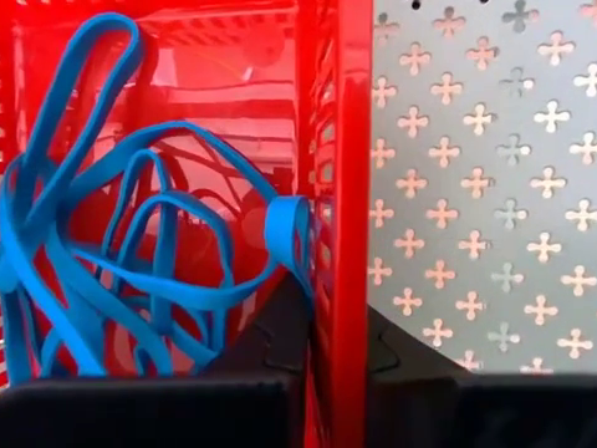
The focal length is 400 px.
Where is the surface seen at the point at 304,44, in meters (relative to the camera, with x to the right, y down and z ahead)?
(0.002, -0.060, 0.134)

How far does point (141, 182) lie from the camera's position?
144 millimetres

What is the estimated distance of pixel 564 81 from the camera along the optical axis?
0.106m

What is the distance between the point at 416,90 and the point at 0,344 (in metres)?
0.178

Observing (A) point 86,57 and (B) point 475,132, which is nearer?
(B) point 475,132

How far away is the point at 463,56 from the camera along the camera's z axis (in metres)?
0.109

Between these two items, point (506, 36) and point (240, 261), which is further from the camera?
point (240, 261)

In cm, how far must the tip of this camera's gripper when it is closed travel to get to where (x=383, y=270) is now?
2.3

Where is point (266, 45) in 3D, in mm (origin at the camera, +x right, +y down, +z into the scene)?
(-11, -61, 136)

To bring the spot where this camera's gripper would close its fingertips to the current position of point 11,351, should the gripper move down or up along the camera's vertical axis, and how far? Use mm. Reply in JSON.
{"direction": "down", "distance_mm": 31}

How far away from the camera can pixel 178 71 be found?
140 mm

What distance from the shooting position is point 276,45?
0.445ft

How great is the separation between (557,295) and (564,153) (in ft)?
0.121

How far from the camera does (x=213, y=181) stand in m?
0.140

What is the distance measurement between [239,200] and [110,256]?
0.179ft

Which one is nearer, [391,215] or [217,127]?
[391,215]

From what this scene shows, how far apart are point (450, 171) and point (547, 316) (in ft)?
0.151

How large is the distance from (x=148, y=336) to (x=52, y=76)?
0.347 ft

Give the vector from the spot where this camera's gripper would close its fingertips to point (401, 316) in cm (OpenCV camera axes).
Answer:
(2.6, 0.9, 0.8)

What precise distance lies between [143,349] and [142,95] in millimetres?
91

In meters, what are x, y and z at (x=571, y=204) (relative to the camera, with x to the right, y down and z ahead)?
(0.070, -0.005, 0.108)

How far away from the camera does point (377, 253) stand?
11.8cm

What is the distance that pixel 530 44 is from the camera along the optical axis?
0.350 feet

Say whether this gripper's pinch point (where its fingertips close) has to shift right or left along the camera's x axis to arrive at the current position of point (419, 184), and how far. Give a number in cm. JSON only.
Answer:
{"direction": "right", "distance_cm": 3.0}

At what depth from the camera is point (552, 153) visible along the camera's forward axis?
0.108 metres
